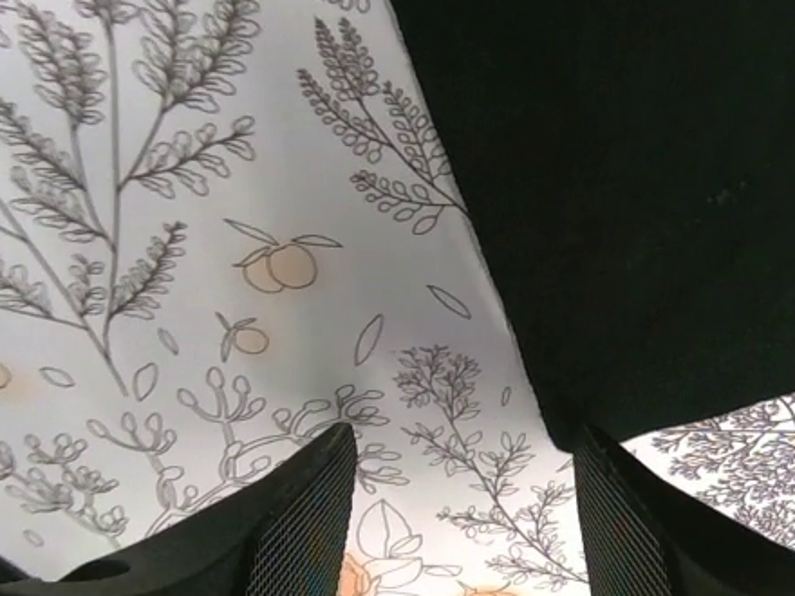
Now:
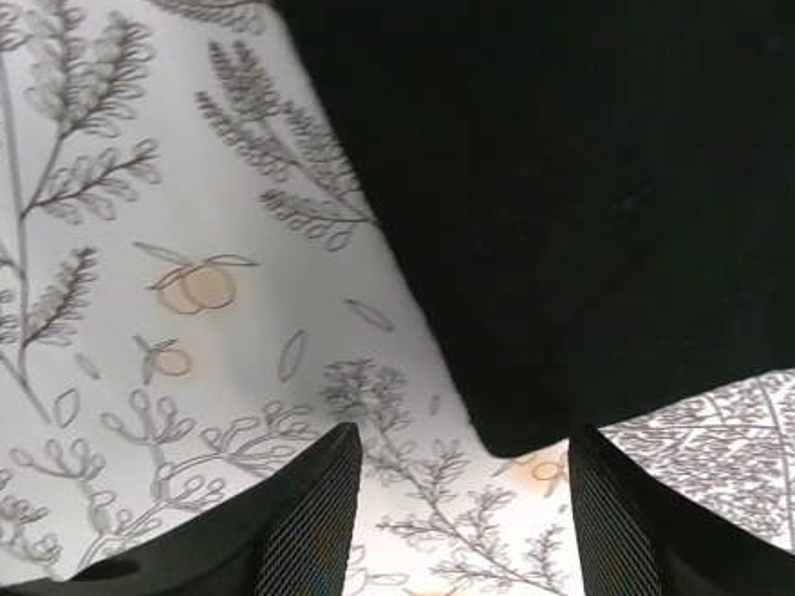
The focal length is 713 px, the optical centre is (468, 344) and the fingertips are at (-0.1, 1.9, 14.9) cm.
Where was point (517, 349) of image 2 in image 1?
[593, 343]
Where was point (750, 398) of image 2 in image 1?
out of view
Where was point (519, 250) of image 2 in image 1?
[604, 241]
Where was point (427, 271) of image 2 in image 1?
[508, 261]
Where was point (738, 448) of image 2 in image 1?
out of view
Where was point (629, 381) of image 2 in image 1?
[705, 381]
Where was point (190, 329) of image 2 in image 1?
[270, 308]
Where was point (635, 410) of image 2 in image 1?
[707, 412]
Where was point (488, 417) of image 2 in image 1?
[555, 412]
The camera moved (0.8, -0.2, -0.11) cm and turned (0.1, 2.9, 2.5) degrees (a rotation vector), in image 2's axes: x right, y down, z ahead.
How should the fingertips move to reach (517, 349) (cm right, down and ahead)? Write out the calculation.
Same point in image 1: (593, 343)
Lens distortion: small
With the camera's turn undone = (593, 343) rotated by (-0.1, -2.9, -2.5) degrees = (556, 340)
Parallax in x = 556 - 517 = 39 px
Pixels from centre = 556 - 468 = 88 px
Depth = (focal length * move right - pixels from centre * move ahead) / parallax = (713 * 0.8 - 88 * (-0.11)) / 39 = (570.4 - (-9.68)) / 39 = 580.08 / 39 = 14.9 cm
Right of the camera = (x - centre x) * depth / focal length = (517 - 468) * 14.9 / 713 = 1.0 cm
Down from the camera = (y - centre y) * depth / focal length = (349 - 344) * 14.9 / 713 = 0.1 cm
From the fingertips = (right, down, depth) - fingertips = (1.0, 0.1, 14.9) - (-0.1, 1.9, 14.9) = (1.1, -1.8, 0.0) cm
Between the fingers? maybe
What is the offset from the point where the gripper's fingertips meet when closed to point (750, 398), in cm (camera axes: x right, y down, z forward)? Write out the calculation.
Same point in image 1: out of view, so can't triangulate
Estimated depth: about 16.4 cm
Right of the camera = (x - centre x) * depth / focal length = (750 - 468) * 16.4 / 713 = 6.5 cm
Down from the camera = (y - centre y) * depth / focal length = (398 - 344) * 16.4 / 713 = 1.2 cm
From the fingertips = (right, down, depth) - fingertips = (6.5, 1.2, 16.4) - (-0.1, 1.9, 14.9) = (6.6, -0.7, 1.5) cm
Between the fingers? no
